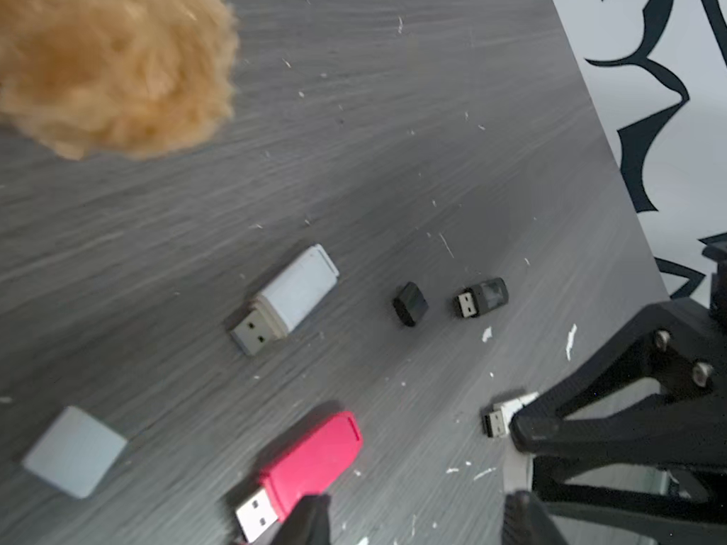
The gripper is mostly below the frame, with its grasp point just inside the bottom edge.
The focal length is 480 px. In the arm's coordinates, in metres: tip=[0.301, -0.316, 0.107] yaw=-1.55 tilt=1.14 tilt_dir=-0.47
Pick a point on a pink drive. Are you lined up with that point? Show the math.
Pink drive: at (305, 471)
Spot straight below the gripper: (206, 515)
Offset right in the image ≈ 0.030 m
Offset up in the image ≈ 0.012 m
Image right, in the arm's axes = (cos(yaw), sin(yaw)) = (cos(-1.55), sin(-1.55)) = (0.021, -1.000)
Image up, in the arm's axes = (-sin(yaw), cos(yaw)) = (1.000, 0.021)
Move = offset right × image right + offset up × image up = 0.030 × (0.021, -1.000) + 0.012 × (1.000, 0.021) = (0.013, -0.030) m
New position = tip + move = (0.301, -0.316) + (0.013, -0.030) = (0.314, -0.346) m
Distance to move = √(0.013² + (-0.030)²) = 0.033 m
Lined up (within 0.02 m)? 0.033 ≥ 0.02, so no
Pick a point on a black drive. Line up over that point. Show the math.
Black drive: at (482, 298)
Spot straight below the gripper: (206, 515)
Offset right in the image ≈ 0.144 m
Offset up in the image ≈ 0.107 m
Image right, in the arm's axes = (cos(yaw), sin(yaw)) = (cos(-1.55), sin(-1.55)) = (0.021, -1.000)
Image up, in the arm's axes = (-sin(yaw), cos(yaw)) = (1.000, 0.021)
Move = offset right × image right + offset up × image up = 0.144 × (0.021, -1.000) + 0.107 × (1.000, 0.021) = (0.110, -0.142) m
New position = tip + move = (0.301, -0.316) + (0.110, -0.142) = (0.411, -0.458) m
Distance to move = √(0.110² + (-0.142)²) = 0.180 m
Lined up before the move (within 0.02 m)? 0.180 ≥ 0.02, so no
